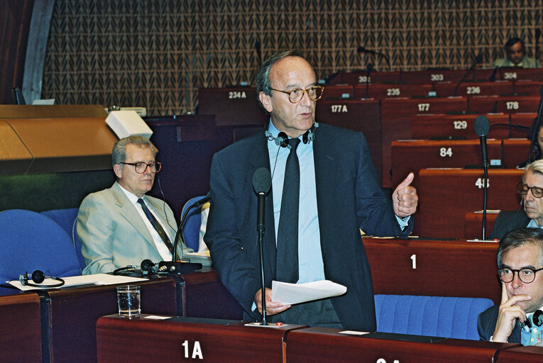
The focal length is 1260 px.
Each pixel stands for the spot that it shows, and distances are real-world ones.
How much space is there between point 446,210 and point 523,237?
4.65m

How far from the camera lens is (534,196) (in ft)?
19.0

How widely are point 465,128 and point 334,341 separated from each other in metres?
9.09

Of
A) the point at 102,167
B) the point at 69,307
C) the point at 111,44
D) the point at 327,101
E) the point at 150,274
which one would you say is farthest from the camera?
the point at 111,44

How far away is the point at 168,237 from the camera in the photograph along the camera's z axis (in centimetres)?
622

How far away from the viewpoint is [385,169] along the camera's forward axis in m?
12.4

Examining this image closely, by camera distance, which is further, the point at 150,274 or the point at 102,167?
the point at 102,167

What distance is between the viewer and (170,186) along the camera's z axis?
8.85 meters

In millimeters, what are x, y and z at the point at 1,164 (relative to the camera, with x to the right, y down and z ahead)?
(-1389, -90, 6471)

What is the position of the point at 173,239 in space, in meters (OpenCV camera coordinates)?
(-0.49, 0.29, 6.29)

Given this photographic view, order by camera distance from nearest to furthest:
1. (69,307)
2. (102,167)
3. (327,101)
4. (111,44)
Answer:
(69,307) → (102,167) → (327,101) → (111,44)

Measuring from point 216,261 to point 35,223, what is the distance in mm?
2088

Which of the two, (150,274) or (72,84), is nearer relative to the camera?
(150,274)

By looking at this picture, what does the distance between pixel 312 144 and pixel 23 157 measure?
131 inches

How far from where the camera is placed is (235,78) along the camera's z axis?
20.2 meters

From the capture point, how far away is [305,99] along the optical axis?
11.5 feet

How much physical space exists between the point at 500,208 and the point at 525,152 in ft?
5.13

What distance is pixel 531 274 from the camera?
406 centimetres

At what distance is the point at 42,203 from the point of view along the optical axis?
6.99m

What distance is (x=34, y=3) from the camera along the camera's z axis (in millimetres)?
17172

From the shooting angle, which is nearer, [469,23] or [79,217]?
[79,217]

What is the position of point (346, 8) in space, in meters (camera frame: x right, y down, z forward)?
(1.20, -2.79, 20.18)

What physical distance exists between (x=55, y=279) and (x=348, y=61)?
16123 millimetres
